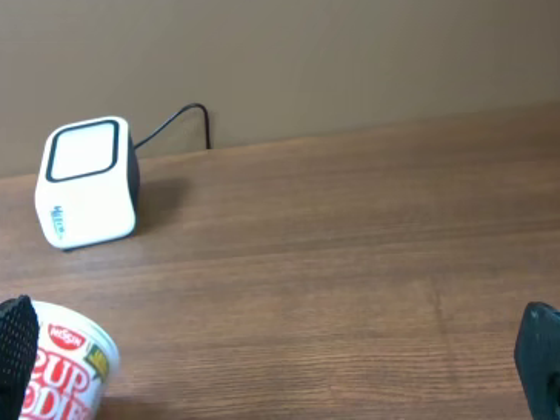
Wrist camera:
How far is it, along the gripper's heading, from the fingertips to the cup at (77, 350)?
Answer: 10.8 cm.
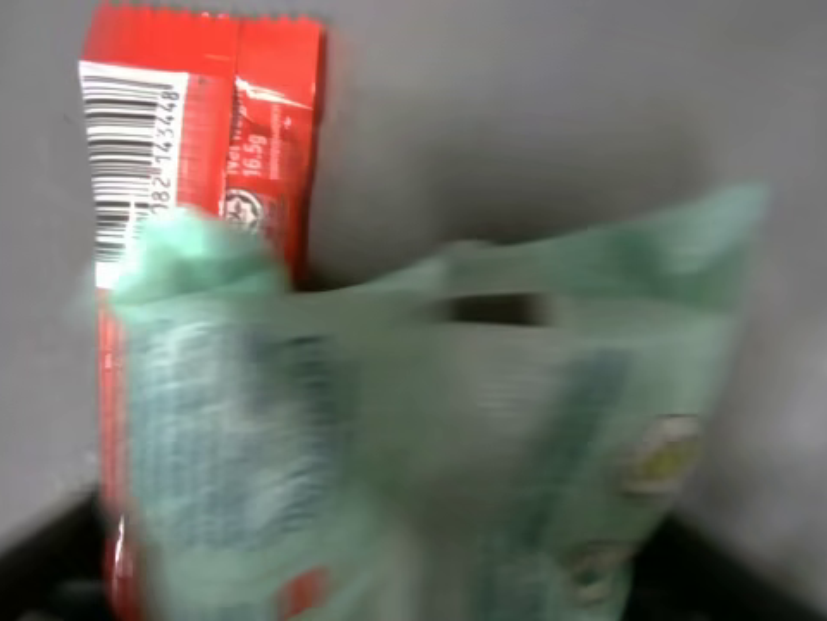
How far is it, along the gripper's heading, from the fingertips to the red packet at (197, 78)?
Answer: 3.7 cm.
